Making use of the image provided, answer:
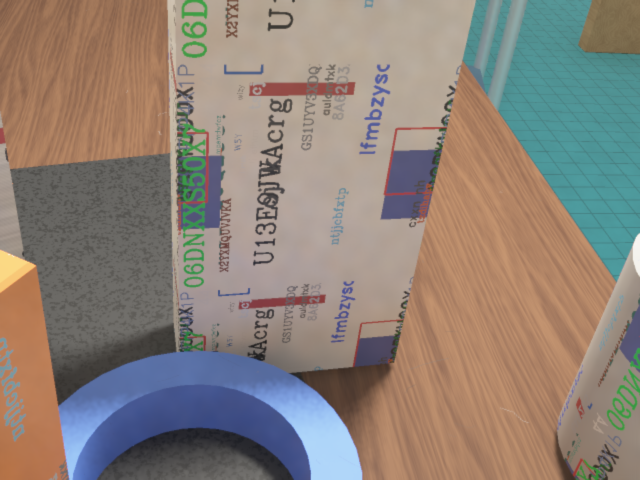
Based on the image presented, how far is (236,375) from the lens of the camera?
28.3cm

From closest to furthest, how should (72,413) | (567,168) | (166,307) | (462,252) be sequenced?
(72,413)
(166,307)
(462,252)
(567,168)

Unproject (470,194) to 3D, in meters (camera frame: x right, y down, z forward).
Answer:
(0.088, -0.027, 0.449)

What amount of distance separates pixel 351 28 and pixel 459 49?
37mm

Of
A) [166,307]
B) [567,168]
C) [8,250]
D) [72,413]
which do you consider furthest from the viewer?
[567,168]

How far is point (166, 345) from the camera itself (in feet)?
1.064

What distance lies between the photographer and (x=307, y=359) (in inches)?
12.41

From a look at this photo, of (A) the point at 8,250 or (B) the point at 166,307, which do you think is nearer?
(A) the point at 8,250

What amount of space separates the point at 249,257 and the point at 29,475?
14.7cm

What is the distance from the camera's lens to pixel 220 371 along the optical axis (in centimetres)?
28.3

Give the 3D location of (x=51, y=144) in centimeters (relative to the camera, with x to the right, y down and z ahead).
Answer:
(-15.7, -5.6, 44.7)

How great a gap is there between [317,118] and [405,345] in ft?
0.440

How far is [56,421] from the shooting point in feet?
0.453

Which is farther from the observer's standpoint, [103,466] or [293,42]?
[103,466]

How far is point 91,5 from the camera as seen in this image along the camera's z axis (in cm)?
62.2

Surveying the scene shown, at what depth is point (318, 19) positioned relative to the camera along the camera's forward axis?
0.744ft

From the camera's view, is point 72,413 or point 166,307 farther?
point 166,307

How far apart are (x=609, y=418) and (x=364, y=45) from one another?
15.1 cm

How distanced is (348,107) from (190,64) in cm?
5.3

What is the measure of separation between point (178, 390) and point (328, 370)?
0.073 meters

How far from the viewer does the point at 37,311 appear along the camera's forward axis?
0.399 feet

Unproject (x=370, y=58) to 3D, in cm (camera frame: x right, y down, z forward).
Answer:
(1.6, -5.7, 23.8)

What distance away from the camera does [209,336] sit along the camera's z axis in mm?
295
